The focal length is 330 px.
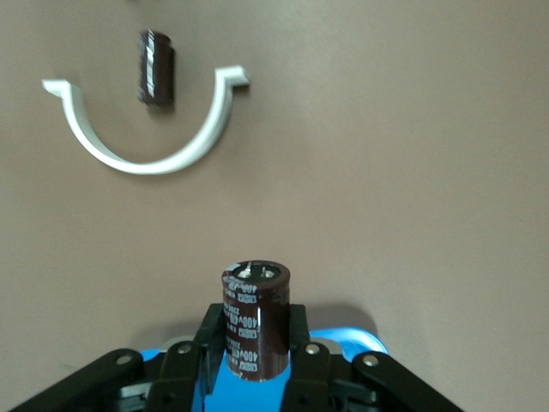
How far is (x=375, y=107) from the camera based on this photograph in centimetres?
31.3

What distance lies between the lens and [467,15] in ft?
0.979

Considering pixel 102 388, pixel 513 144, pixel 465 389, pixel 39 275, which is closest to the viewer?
pixel 102 388

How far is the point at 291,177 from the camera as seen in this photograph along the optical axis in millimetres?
326

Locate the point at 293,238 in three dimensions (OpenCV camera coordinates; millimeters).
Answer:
(16, 28, 330)

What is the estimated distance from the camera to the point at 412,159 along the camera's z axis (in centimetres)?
31.3

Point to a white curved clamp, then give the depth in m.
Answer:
[142,168], 0.316 m

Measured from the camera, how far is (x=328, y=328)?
33.4cm

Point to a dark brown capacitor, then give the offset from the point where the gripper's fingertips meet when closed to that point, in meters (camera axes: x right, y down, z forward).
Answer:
(256, 309), offset (0.002, -0.021, -0.028)

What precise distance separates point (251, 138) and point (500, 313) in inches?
11.52

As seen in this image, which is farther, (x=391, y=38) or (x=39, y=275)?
(x=39, y=275)

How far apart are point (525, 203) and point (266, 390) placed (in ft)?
1.022

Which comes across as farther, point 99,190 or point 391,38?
point 99,190

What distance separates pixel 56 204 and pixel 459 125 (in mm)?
416

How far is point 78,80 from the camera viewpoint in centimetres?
34.2

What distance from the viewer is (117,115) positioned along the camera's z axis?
0.340 m

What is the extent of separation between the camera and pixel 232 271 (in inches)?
5.78

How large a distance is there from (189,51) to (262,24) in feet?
0.253

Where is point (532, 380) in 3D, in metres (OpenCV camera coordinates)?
(0.244, 0.164, 0.317)
